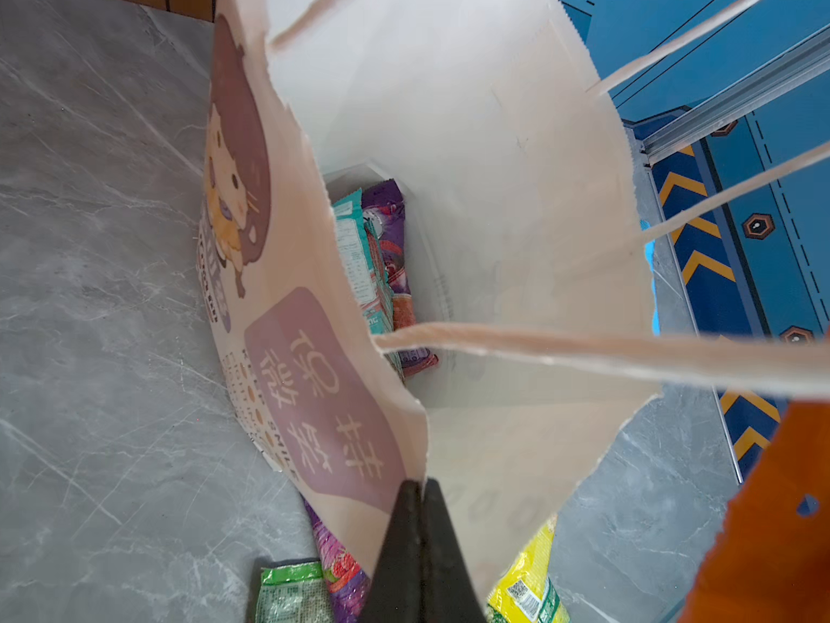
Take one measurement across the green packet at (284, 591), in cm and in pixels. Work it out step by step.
Physical size ≈ 5.3 cm
Opposite edges: (259, 591), (327, 591)
Apparent size = 327 - 259 = 68 px
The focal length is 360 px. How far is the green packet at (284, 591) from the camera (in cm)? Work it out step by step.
Depth = focal length × physical size / apparent size = 360 × 5.3 / 68 = 28.1 cm
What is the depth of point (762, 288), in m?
0.664
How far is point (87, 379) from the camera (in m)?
0.261
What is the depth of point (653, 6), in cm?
45.1
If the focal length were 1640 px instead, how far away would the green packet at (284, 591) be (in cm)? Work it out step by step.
Depth = focal length × physical size / apparent size = 1640 × 5.3 / 68 = 127.8 cm
